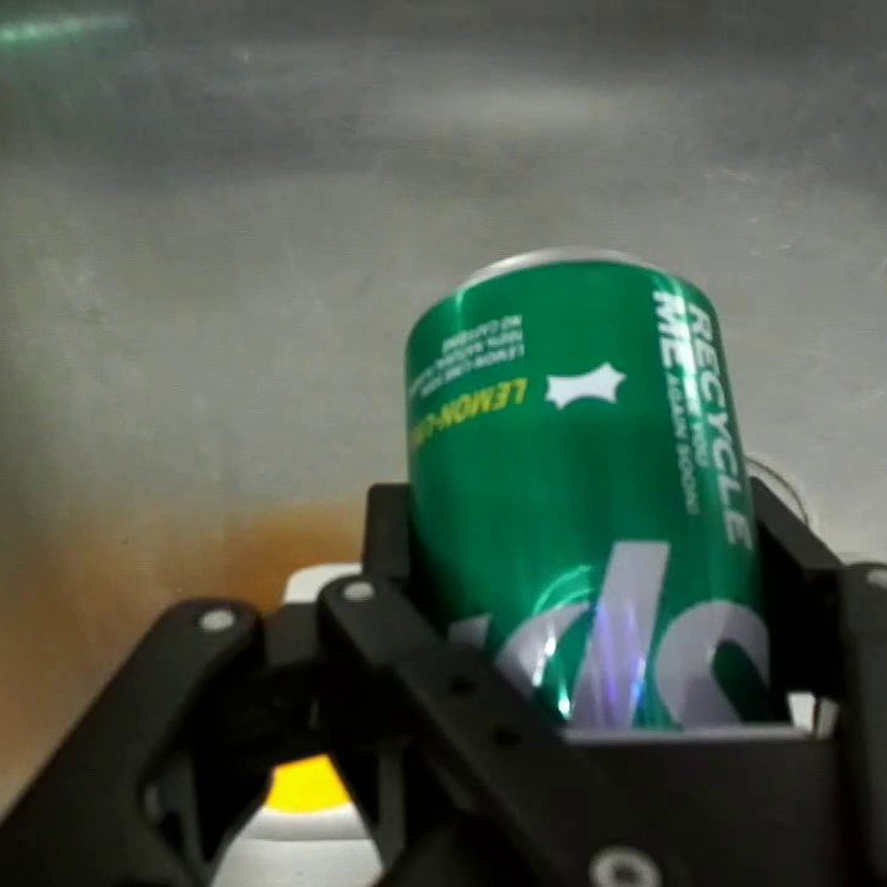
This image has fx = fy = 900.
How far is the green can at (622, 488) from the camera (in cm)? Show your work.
Real size ≈ 5.3 cm
Edges: (411, 516), (746, 473)
Size in the image = √((746 − 411)² + (516 − 473)²) = 338 px
Distance = focal length × real size ÷ size in the image = 900 × 5.3 ÷ 338 = 14.1 cm
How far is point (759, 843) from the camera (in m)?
0.080
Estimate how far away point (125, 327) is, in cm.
21.9
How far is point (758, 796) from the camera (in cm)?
8.6
